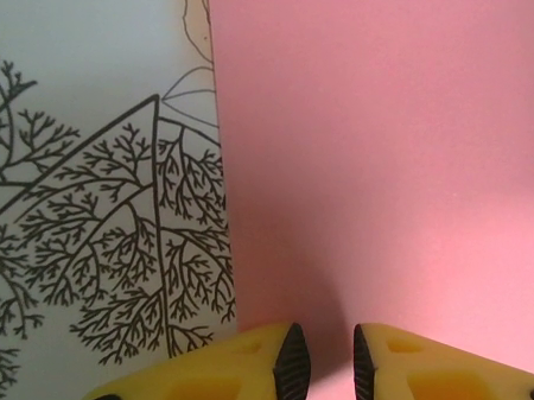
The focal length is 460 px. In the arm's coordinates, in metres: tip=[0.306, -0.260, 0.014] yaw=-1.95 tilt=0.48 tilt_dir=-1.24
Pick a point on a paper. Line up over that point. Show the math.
Paper: pixel (419, 102)
Going straight down, the gripper lands at: (325, 343)
Offset right in the picture ≈ 0.019 m
Offset up in the picture ≈ 0.049 m
Picture right, in the arm's axes = (cos(yaw), sin(yaw)) = (cos(-1.95), sin(-1.95)) = (-0.370, -0.929)
Picture up, in the arm's axes = (-sin(yaw), cos(yaw)) = (0.929, -0.370)
Move = offset right * picture right + offset up * picture up = 0.019 * (-0.370, -0.929) + 0.049 * (0.929, -0.370) = (0.038, -0.036) m
Target = tip + move = (0.306, -0.260) + (0.038, -0.036) = (0.344, -0.296) m
Distance to move = sqrt(0.038^2 + (-0.036)^2) = 0.052 m
Lined up already (within 0.02 m)? 0.052 >= 0.02, so no
